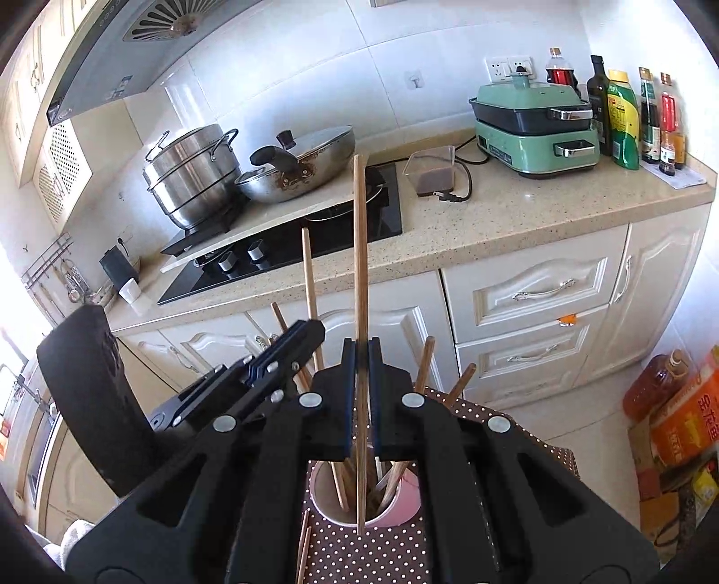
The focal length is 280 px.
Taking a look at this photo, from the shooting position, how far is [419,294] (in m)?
0.480

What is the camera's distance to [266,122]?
819mm

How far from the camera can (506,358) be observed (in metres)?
0.592

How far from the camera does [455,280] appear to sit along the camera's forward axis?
0.454 metres

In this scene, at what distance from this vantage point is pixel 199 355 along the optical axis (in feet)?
2.402

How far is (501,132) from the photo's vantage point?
1.562 ft

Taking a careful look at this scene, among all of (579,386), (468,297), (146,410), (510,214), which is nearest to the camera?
(510,214)

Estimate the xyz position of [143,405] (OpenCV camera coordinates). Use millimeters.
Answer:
(-959, 567, 837)

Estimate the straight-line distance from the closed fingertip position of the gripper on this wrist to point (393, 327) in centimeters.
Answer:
42.8

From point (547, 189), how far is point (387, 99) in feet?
1.893

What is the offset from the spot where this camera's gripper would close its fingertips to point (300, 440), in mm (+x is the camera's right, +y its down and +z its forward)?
(-17, 6, -67)

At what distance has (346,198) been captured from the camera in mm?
511

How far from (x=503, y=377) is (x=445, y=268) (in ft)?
1.411

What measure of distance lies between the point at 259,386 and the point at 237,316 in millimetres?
503

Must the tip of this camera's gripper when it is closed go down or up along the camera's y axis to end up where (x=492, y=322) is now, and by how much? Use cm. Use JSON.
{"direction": "down", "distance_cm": 5.6}

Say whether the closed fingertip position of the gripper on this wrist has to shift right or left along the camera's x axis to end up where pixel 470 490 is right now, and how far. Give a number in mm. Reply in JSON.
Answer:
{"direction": "right", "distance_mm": 23}

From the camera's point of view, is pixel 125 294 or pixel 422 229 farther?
pixel 125 294

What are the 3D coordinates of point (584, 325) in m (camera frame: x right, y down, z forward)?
(0.539, 0.119, 0.500)

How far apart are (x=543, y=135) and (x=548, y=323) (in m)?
0.393

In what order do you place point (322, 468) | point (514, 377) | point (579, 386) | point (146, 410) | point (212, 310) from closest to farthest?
point (322, 468) < point (212, 310) < point (514, 377) < point (579, 386) < point (146, 410)

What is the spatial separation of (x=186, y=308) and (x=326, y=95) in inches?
29.92

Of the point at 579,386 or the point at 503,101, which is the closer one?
the point at 503,101

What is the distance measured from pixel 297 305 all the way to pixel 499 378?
564 mm

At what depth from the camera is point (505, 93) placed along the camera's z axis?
1.387ft

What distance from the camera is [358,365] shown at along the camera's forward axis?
11.7 centimetres

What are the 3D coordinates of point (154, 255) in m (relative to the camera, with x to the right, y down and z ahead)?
(-1.175, -0.122, 1.255)

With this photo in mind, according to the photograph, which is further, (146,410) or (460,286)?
(146,410)
